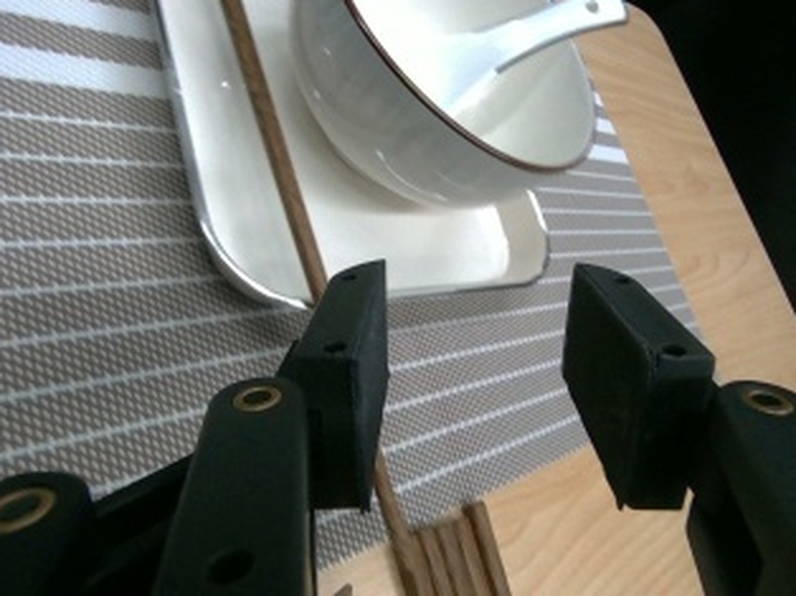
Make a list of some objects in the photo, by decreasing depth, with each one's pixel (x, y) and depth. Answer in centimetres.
1. wooden chopstick: [477, 516]; 18.4 cm
2. wooden chopstick: [470, 546]; 17.9 cm
3. wooden chopstick: [447, 533]; 17.6 cm
4. wooden chopstick: [429, 541]; 17.1 cm
5. wooden chopstick: [411, 561]; 16.5 cm

